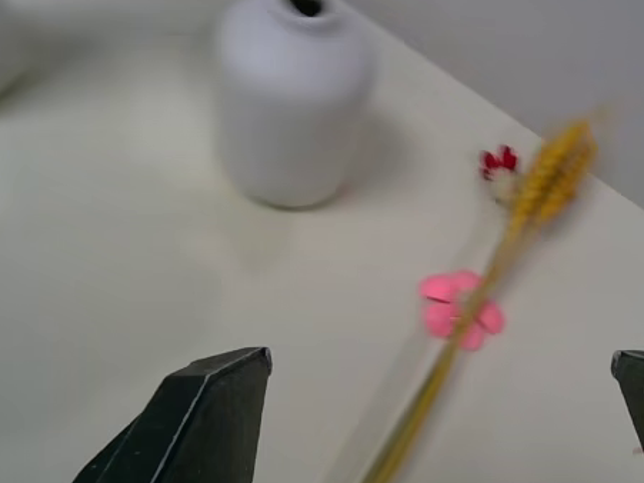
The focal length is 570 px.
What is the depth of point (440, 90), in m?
0.375
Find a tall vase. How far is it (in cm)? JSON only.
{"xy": [294, 52], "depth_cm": 23.3}
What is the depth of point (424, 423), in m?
0.267
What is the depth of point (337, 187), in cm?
30.3
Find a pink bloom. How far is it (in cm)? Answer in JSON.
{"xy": [447, 292], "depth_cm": 30.6}
